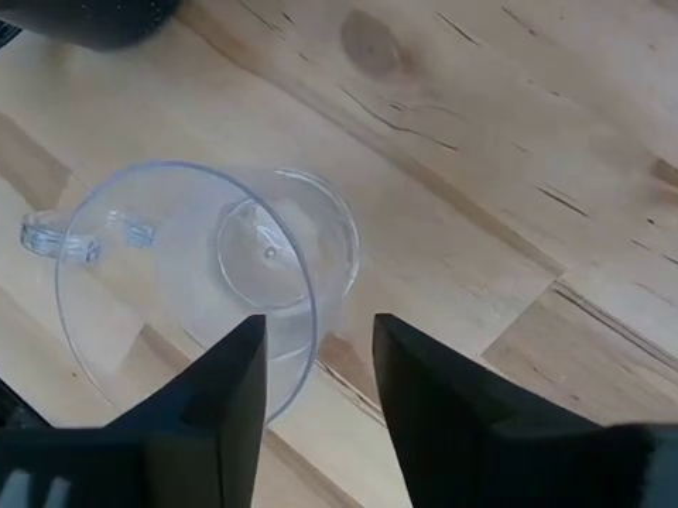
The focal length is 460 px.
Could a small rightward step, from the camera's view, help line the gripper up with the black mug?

no

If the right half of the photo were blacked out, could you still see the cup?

yes

